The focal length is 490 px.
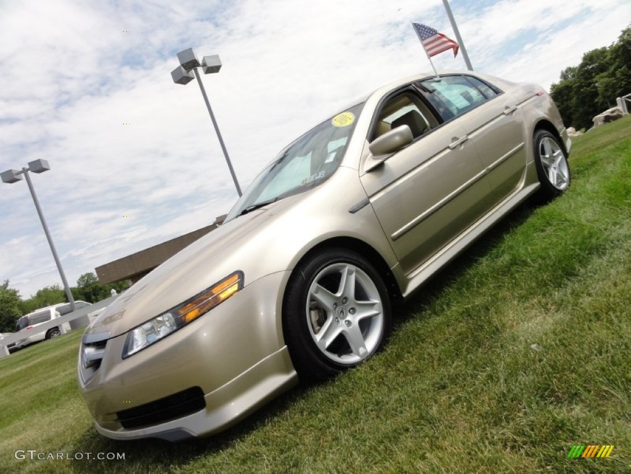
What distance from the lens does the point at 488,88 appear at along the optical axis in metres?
4.37

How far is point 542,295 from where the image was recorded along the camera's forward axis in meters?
2.62

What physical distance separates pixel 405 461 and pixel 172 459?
1.38 meters

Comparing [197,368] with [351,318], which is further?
[351,318]

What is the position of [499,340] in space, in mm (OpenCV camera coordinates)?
(862, 484, 2295)

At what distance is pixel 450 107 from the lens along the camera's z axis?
12.8 ft

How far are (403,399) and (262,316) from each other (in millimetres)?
768

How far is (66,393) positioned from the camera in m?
5.50

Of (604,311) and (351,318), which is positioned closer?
(604,311)

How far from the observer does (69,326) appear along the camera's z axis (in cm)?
2184

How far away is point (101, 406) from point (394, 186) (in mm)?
2106

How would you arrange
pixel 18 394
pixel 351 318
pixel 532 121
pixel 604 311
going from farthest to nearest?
pixel 18 394 → pixel 532 121 → pixel 351 318 → pixel 604 311

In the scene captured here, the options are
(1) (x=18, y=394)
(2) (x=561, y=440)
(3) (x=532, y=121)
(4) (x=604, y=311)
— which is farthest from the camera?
(1) (x=18, y=394)

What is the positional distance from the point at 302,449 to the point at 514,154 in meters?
3.03

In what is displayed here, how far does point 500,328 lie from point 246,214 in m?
1.89

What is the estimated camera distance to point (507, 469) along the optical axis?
1.44 metres

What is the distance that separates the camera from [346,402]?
7.55 ft

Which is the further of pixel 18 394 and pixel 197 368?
pixel 18 394

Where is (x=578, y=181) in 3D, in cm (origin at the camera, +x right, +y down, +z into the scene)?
(251, -53, 466)

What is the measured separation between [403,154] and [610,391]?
2034 mm

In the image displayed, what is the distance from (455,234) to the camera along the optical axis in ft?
11.4

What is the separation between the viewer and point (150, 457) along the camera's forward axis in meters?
2.61

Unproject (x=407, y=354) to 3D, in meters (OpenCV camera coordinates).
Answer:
(0.48, 0.61, 2.55)
